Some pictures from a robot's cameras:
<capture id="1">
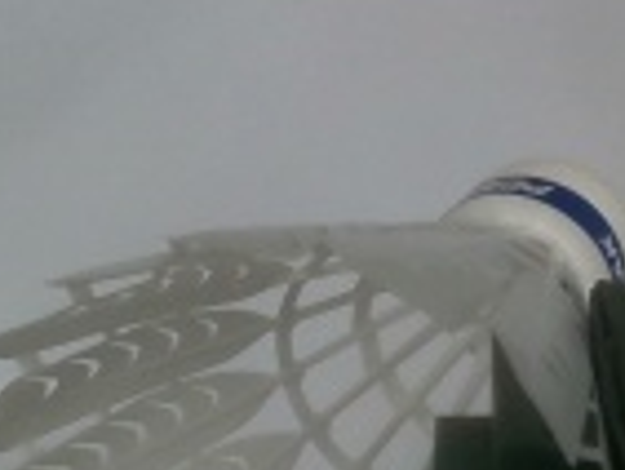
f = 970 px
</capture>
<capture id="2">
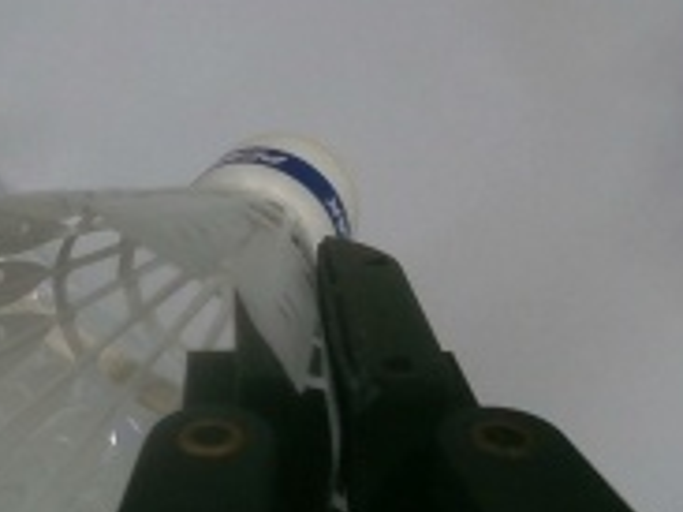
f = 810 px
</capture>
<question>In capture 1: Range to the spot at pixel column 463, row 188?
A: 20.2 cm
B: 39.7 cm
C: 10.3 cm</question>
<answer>B</answer>
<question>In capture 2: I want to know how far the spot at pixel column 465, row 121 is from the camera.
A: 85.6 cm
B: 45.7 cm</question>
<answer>B</answer>
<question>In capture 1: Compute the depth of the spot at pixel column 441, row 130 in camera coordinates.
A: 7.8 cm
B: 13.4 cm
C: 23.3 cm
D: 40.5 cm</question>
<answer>D</answer>
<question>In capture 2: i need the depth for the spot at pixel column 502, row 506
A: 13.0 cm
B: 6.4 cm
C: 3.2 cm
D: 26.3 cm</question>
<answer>B</answer>
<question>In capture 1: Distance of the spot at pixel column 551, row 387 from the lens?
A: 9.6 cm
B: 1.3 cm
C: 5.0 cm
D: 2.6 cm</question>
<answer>A</answer>
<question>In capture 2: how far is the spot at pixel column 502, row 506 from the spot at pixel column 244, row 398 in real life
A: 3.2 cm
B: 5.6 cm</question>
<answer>A</answer>
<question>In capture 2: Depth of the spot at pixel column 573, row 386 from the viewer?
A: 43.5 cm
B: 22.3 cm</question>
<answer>A</answer>
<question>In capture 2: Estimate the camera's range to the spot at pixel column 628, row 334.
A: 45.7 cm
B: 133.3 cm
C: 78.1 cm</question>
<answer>A</answer>
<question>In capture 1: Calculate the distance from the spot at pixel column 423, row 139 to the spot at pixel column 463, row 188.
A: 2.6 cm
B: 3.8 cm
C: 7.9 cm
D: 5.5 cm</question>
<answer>A</answer>
